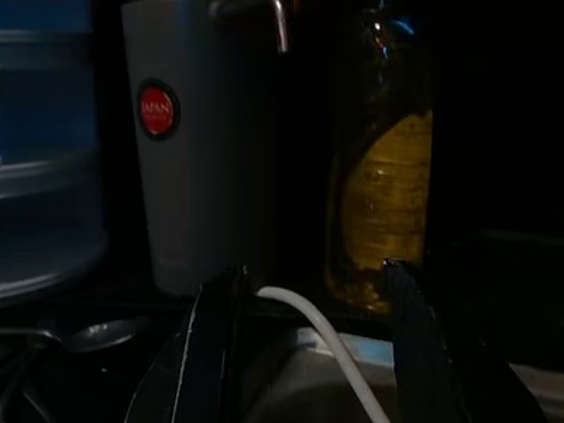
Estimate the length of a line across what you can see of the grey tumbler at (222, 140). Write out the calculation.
Actual span ≈ 10.4 cm
Edges: (138, 150), (270, 135)
Span in the image = √((270 - 138)² + (150 - 135)²) = 133 px
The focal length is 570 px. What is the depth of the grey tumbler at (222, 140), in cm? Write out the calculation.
Depth = focal length · actual span / span in the image = 570 · 10.4 / 133 = 44.6 cm
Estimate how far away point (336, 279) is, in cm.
47.7
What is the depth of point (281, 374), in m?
0.414
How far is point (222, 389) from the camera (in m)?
0.074
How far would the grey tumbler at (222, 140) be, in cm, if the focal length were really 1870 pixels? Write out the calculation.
Depth = focal length · actual span / span in the image = 1870 · 10.4 / 133 = 146.2 cm
